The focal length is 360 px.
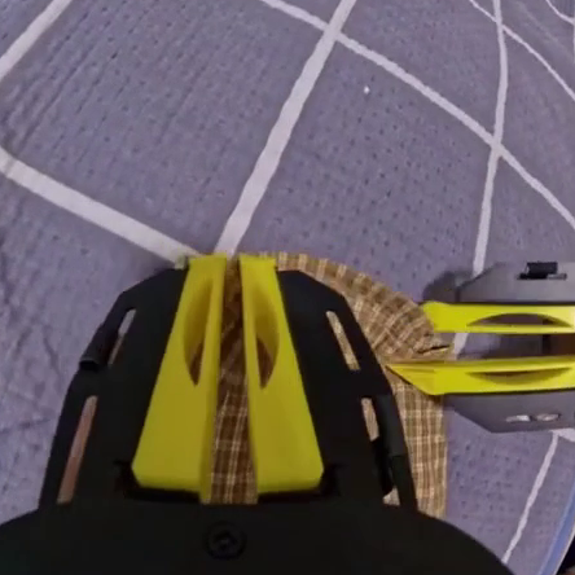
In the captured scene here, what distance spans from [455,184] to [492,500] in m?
0.216

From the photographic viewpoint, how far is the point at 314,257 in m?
0.178

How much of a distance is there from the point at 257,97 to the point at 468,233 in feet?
0.506

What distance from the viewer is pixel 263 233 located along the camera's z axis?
6.80 inches

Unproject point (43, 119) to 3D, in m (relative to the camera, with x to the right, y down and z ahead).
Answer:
(-0.116, -0.081, 0.138)

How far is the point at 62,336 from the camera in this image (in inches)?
5.38

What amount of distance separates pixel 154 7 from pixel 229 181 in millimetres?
119

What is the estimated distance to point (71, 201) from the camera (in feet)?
0.466

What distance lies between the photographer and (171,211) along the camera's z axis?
0.519 feet

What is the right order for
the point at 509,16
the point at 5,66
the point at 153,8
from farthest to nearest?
the point at 509,16, the point at 153,8, the point at 5,66

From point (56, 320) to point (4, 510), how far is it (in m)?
0.097

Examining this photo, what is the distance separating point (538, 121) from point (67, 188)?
37.3 cm

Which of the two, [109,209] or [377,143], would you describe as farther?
[377,143]

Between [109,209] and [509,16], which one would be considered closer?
[109,209]

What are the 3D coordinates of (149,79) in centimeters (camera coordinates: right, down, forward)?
(-6.8, -10.6, 15.8)

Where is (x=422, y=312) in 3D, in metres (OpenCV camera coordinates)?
(0.071, 0.014, 0.185)

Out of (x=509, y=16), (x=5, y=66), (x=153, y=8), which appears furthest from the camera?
(x=509, y=16)

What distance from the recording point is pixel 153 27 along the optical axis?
0.527ft

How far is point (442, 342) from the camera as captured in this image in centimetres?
19.2

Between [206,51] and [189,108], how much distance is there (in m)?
0.040

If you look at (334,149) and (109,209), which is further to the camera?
(334,149)

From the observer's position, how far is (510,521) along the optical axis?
21.8cm

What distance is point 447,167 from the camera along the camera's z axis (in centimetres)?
22.0
